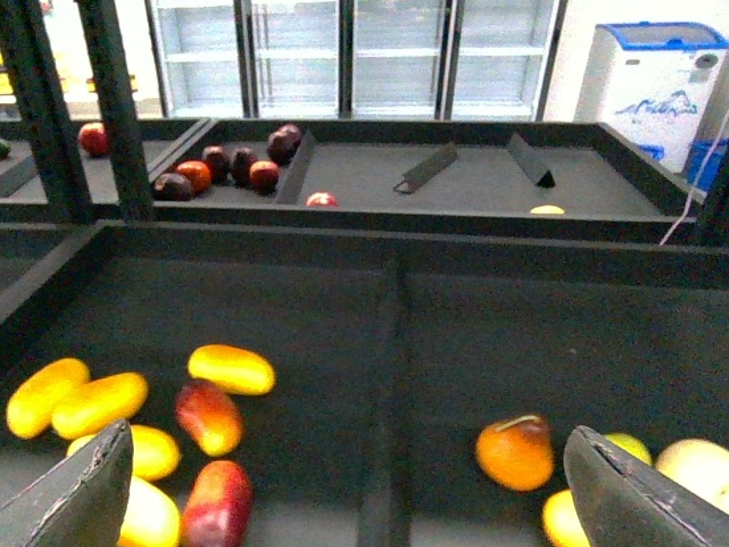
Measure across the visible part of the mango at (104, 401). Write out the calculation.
Physical size ~ 12.1 cm
Opposite edges: (53, 424), (148, 382)
Size in the image = sqrt((148 - 53)**2 + (424 - 382)**2) = 104 px
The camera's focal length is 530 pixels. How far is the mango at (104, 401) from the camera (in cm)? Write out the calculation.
Depth = focal length * physical size / size in the image = 530 * 12.1 / 104 = 61.7 cm
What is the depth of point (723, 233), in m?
0.907
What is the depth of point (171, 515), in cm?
49.9
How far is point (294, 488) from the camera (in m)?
0.569
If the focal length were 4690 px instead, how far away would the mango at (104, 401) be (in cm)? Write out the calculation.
Depth = focal length * physical size / size in the image = 4690 * 12.1 / 104 = 545.7 cm
